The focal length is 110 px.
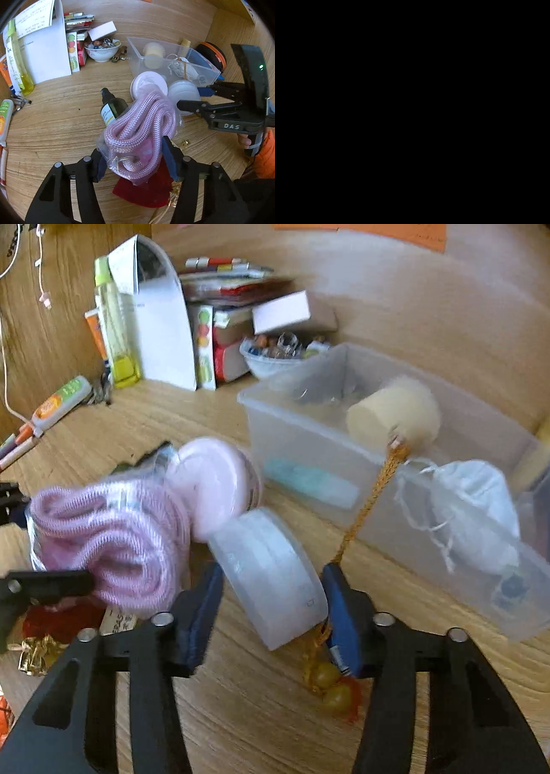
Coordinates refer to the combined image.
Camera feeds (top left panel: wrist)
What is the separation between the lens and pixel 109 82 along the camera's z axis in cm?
22.3

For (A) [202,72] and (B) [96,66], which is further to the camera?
(B) [96,66]

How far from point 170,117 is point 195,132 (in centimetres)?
9.5

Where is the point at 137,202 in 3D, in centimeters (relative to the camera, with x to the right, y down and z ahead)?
(0.0, 10.7, 9.0)

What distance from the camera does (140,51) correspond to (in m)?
0.298

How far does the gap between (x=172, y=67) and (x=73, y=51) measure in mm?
232

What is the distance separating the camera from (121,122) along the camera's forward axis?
0.096 meters

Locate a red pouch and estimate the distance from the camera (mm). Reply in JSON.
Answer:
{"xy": [146, 191], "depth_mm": 99}

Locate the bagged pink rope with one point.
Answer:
[139, 131]

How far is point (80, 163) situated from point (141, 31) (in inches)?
15.56

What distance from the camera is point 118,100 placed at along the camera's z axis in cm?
13.4

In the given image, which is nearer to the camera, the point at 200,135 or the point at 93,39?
the point at 200,135

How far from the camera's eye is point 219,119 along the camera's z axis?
3.73 inches

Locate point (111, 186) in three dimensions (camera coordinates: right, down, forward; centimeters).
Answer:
(-3.3, 9.3, 10.5)

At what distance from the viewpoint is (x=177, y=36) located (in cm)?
33.2

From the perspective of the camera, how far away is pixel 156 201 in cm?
8.9

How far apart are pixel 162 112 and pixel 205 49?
411 millimetres

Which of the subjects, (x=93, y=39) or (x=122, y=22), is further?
(x=122, y=22)

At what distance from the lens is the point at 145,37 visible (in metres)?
0.313
